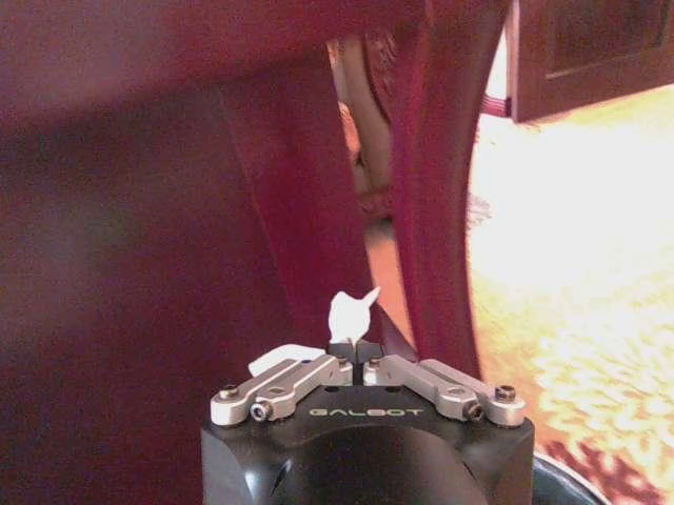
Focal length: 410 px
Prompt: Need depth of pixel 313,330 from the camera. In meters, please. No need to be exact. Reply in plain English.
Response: The camera sees pixel 313,330 at a depth of 0.80 meters.

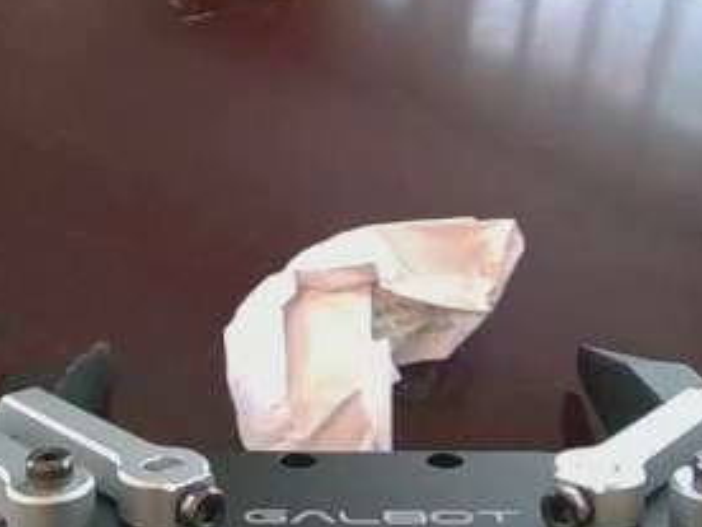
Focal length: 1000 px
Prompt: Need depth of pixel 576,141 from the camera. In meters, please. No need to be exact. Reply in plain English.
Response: The camera sees pixel 576,141 at a depth of 0.28 meters.

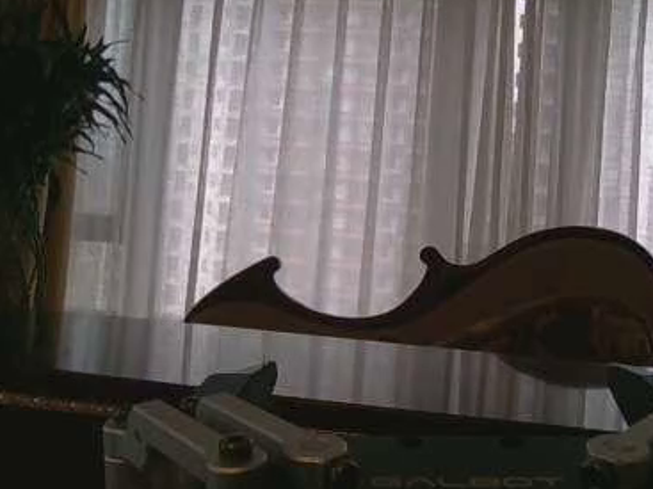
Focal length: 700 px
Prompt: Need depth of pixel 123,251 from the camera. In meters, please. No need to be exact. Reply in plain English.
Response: The camera sees pixel 123,251 at a depth of 3.24 meters.

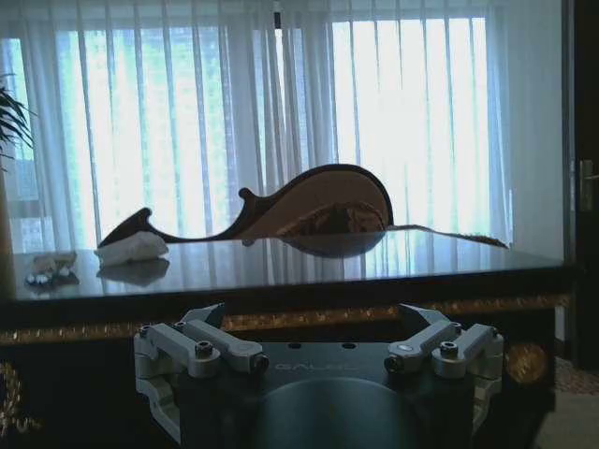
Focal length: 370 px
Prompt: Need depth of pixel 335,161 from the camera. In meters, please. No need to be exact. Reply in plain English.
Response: The camera sees pixel 335,161 at a depth of 2.61 meters.

